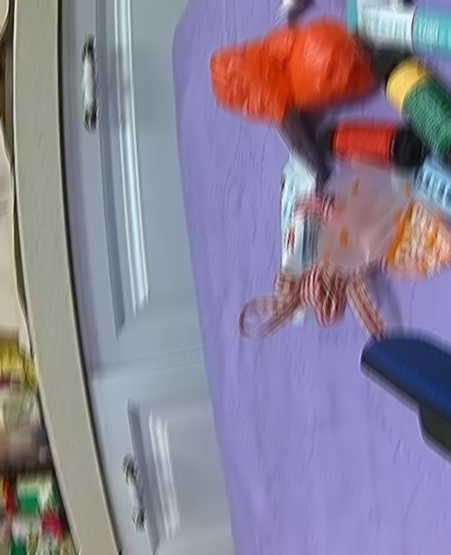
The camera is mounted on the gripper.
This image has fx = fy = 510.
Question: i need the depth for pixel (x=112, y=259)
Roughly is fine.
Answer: around 68 cm

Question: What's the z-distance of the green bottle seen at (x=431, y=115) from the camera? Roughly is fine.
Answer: around 20 cm

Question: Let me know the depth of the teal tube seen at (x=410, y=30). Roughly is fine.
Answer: around 20 cm

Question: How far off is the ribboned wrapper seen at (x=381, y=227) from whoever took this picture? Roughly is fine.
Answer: around 22 cm

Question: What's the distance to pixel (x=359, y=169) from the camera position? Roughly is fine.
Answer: around 22 cm

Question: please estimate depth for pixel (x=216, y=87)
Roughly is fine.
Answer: around 28 cm

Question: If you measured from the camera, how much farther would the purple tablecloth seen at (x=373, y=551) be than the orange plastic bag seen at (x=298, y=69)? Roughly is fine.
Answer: around 7 cm

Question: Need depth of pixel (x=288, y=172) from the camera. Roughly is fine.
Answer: around 30 cm

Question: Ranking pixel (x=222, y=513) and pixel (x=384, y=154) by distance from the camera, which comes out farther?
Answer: pixel (x=222, y=513)

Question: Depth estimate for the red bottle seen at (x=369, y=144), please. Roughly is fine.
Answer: around 23 cm

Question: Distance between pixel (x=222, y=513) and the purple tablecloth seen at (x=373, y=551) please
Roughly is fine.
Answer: around 52 cm

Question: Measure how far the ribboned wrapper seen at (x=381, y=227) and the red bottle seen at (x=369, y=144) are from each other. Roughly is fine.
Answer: around 5 cm

